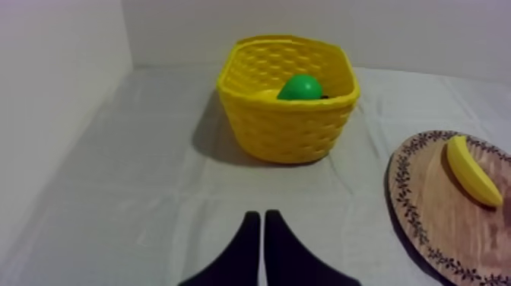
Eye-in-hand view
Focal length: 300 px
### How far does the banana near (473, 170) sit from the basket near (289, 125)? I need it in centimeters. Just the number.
27.9

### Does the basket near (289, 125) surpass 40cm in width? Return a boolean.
false

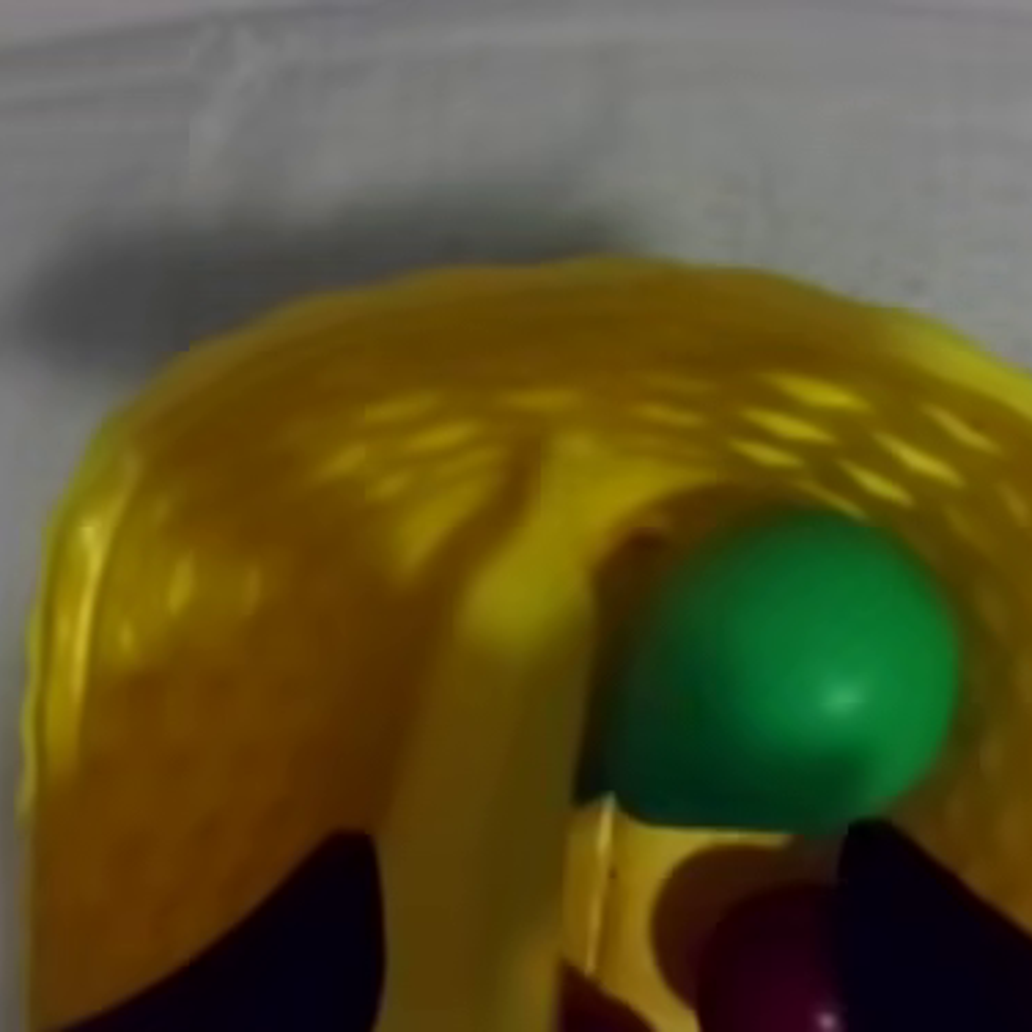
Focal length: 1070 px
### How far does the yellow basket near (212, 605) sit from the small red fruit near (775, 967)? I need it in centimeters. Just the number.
14.3

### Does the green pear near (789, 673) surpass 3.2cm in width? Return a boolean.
true

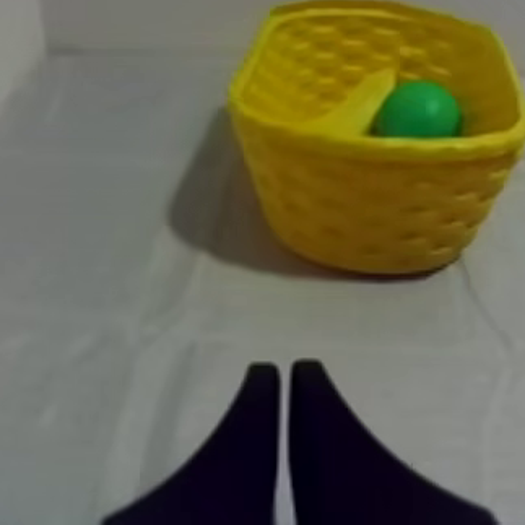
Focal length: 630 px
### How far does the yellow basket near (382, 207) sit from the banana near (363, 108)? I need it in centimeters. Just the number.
18.0

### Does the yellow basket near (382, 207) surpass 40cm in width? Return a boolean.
false

